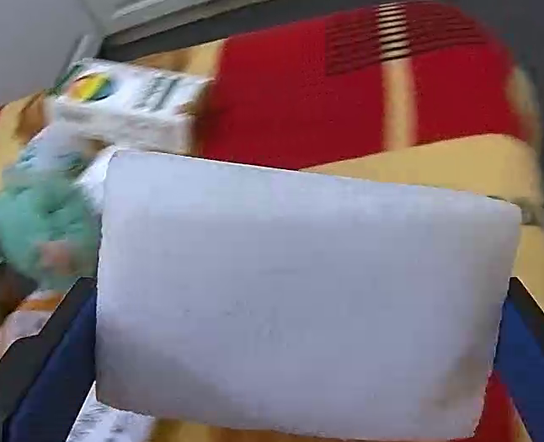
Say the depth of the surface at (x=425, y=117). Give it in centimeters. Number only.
27.9

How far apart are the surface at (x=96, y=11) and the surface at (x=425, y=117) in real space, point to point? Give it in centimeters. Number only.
142.5

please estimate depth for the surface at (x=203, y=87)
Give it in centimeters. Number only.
33.1

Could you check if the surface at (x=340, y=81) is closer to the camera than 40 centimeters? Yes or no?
yes

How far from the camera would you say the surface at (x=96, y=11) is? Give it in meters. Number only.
1.426

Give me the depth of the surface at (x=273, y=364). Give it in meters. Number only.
0.103

